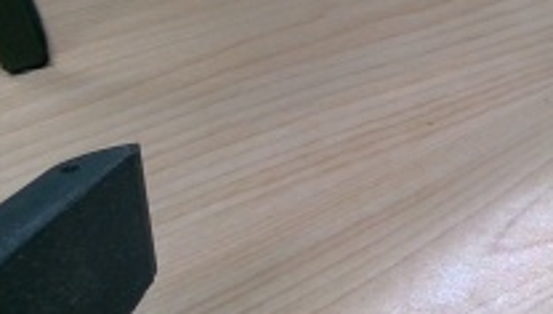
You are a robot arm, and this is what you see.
| camera-to-surface at (102, 94) distance | 5 inches |
| range to the surface at (214, 206) | 4 inches |
| the surface at (450, 19) range from camera | 6 inches |
| distance camera to the surface at (259, 243) | 4 inches |
| camera-to-surface at (301, 184) distance | 4 inches |
| depth of the surface at (376, 168) | 4 inches |
